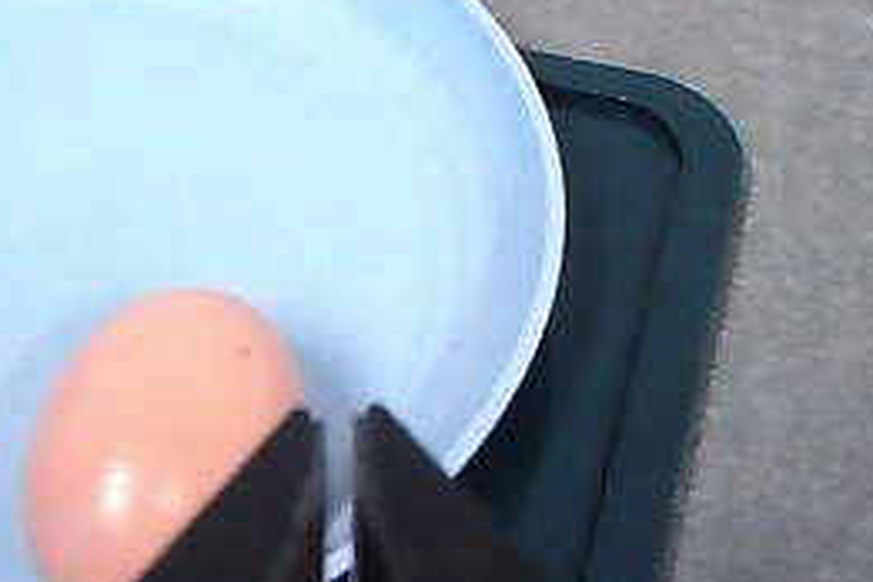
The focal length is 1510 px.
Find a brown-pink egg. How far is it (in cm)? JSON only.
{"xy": [175, 393], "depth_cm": 23.7}
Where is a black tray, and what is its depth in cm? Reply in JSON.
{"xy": [583, 459], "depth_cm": 27.4}
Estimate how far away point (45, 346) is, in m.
0.29
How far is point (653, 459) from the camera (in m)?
0.27
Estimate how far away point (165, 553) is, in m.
0.10
